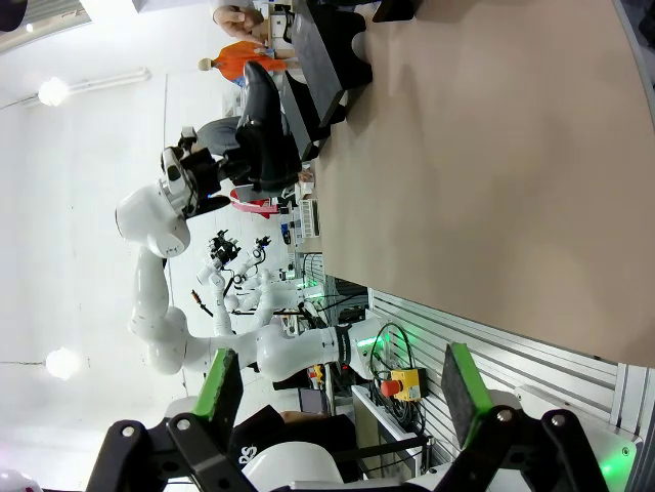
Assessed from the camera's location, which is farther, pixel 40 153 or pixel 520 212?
pixel 40 153

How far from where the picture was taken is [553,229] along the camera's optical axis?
0.25m

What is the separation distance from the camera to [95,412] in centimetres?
420.5

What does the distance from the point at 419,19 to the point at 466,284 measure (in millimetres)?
346

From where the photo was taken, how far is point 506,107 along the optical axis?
0.29m

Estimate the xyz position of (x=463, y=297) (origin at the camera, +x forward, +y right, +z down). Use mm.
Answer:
(403, 154, 51)

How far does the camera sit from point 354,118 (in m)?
0.77

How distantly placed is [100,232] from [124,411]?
250.1 centimetres

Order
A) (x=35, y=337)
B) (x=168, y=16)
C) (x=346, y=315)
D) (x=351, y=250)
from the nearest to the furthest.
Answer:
(x=351, y=250)
(x=346, y=315)
(x=168, y=16)
(x=35, y=337)

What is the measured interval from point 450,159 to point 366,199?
1.153 ft

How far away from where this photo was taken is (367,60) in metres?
0.64

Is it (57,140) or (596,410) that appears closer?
(596,410)

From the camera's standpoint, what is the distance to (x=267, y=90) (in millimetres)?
673

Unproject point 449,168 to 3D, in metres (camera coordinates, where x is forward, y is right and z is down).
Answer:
(0.406, 0.140, -0.098)

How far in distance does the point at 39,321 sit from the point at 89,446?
1.90 m

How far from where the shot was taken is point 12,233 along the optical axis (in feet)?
12.45

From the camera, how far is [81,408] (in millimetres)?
4137

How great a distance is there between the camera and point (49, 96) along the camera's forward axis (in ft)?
8.47

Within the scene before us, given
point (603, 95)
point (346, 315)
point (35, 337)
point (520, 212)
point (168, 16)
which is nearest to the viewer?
point (603, 95)

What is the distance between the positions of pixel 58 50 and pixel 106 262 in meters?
2.92

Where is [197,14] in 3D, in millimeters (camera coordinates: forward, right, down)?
(3722, -1622, -2943)

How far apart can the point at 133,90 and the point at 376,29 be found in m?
5.06

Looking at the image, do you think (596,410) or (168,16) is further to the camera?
(168,16)
